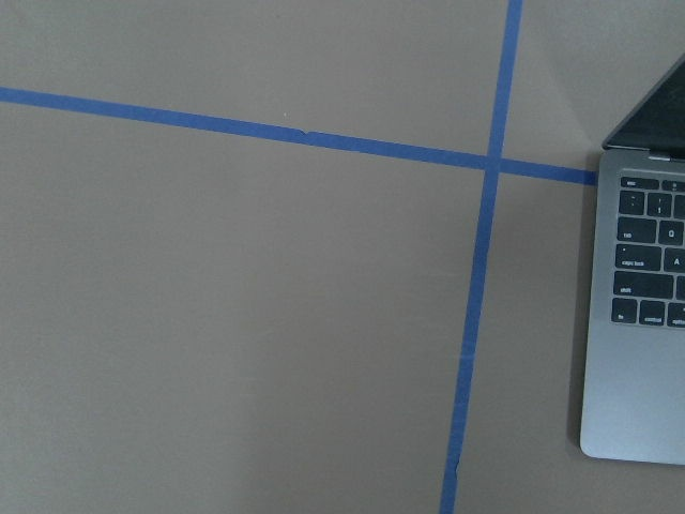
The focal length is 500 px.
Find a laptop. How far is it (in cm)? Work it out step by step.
Pixel: (634, 395)
Edges: (632, 112), (632, 459)
Size in the image = 459 - 112 = 347 px
Physical size ≈ 23.4 cm
Depth = focal length * physical size / size in the image = 500 * 23.4 / 347 = 33.7 cm
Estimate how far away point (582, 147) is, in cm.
35.3
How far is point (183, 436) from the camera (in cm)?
35.1
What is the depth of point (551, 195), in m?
0.35
